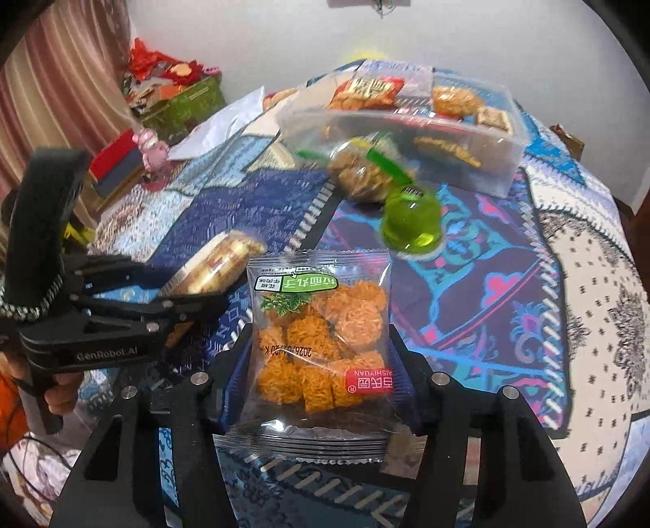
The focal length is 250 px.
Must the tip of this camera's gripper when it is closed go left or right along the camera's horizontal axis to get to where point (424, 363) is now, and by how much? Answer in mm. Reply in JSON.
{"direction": "right", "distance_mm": 38}

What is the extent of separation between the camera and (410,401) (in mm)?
69

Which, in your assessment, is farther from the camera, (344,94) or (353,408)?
(344,94)

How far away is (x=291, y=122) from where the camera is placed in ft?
0.770

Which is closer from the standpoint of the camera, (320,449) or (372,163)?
(320,449)

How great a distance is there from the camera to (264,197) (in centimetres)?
25.4

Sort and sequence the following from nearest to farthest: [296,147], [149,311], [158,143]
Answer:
1. [149,311]
2. [296,147]
3. [158,143]

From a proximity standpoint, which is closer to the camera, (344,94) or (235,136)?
(344,94)

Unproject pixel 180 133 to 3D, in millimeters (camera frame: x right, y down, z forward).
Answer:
(-845, -837, 1209)

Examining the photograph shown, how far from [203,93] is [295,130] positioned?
1526 millimetres

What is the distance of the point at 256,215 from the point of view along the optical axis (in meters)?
0.234

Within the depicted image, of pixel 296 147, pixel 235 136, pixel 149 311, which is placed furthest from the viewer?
pixel 235 136

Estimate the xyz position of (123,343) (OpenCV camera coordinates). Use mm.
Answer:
(-89, 34, 86)

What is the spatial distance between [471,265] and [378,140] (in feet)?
0.406

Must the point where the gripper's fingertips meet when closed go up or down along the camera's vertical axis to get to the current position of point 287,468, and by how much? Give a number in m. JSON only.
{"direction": "down", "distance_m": 0.060}

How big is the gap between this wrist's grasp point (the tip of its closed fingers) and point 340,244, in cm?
8.3

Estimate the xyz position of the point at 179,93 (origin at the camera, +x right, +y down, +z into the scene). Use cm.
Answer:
(-81.4, -103.8, 103.6)

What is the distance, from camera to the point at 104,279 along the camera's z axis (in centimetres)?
13.6

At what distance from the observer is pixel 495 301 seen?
13.2 centimetres

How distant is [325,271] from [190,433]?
0.091 m

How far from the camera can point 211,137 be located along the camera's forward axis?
76.1 centimetres

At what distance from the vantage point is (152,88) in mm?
905

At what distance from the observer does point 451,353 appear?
11.9 centimetres

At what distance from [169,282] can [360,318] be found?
0.149 m

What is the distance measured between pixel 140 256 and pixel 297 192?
0.725ft

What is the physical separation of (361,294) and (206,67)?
6.223 feet

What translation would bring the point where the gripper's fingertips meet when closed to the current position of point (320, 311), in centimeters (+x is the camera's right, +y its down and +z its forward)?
(0.0, -1.9, -2.3)
